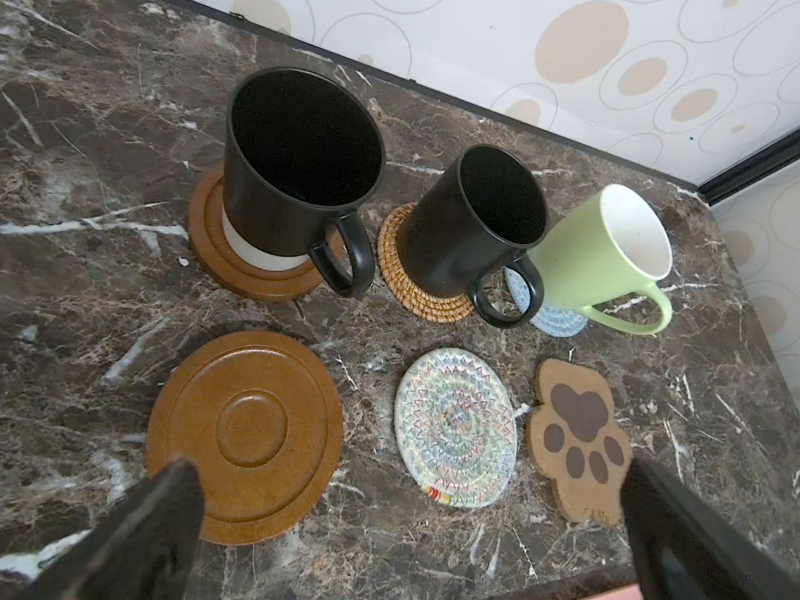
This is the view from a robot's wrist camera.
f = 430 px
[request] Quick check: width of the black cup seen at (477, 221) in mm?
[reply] 102 mm
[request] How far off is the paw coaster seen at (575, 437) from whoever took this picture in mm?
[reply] 368 mm
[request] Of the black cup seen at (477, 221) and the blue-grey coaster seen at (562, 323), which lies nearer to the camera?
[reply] the black cup
